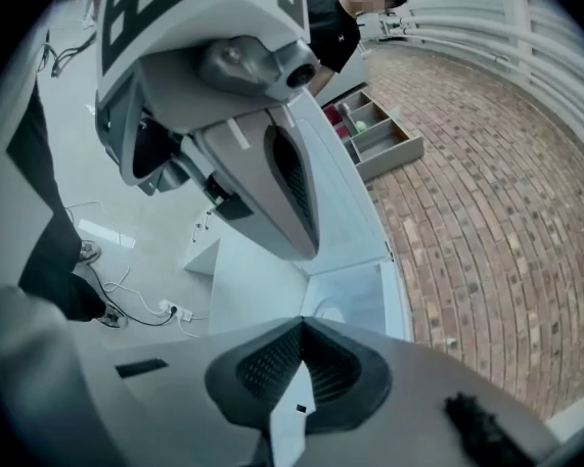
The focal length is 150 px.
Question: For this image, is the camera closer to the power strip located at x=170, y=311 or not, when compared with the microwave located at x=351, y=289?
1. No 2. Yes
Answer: 1

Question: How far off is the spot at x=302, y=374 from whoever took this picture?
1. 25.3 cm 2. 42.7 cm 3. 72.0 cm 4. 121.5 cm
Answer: 1

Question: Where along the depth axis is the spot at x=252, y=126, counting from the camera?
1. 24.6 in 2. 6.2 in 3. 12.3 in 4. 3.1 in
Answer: 4

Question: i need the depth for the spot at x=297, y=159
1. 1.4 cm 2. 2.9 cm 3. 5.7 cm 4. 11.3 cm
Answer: 4

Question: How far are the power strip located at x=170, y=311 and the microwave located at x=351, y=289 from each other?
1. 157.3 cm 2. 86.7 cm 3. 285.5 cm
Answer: 2

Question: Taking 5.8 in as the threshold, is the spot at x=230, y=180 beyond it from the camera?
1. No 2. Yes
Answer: 1

